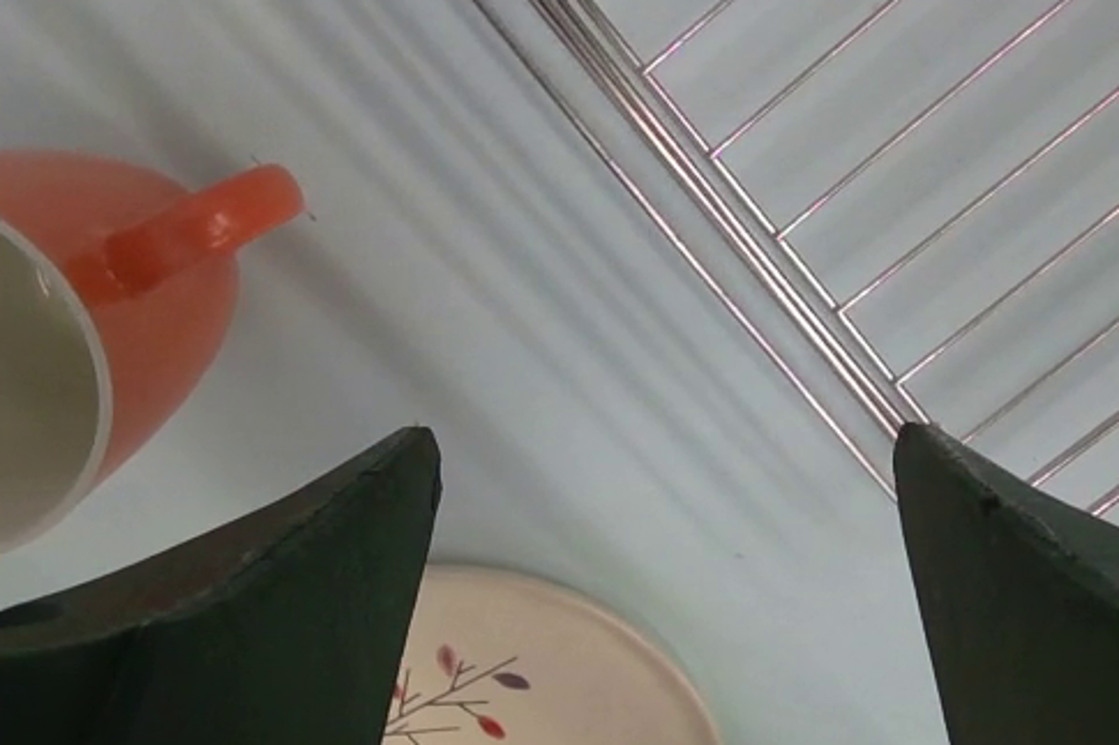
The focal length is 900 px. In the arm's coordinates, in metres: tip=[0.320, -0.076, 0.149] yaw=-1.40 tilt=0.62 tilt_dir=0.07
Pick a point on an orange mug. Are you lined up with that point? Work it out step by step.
Orange mug: pixel (58, 347)
Where the gripper would land if it went straight down: (642, 266)
Offset right in the image ≈ -0.172 m
Offset up in the image ≈ -0.018 m
Image right, in the arm's axes = (cos(yaw), sin(yaw)) = (cos(-1.40), sin(-1.40)) = (0.170, -0.985)
Image up, in the arm's axes = (-sin(yaw), cos(yaw)) = (0.985, 0.170)
Move = offset right × image right + offset up × image up = -0.172 × (0.170, -0.985) + (-0.018) × (0.985, 0.170) = (-0.047, 0.166) m
New position = tip + move = (0.320, -0.076) + (-0.047, 0.166) = (0.273, 0.090) m
Distance to move = √((-0.047)² + 0.166²) = 0.173 m
Lined up (within 0.02 m)? 0.173 ≥ 0.02, so no
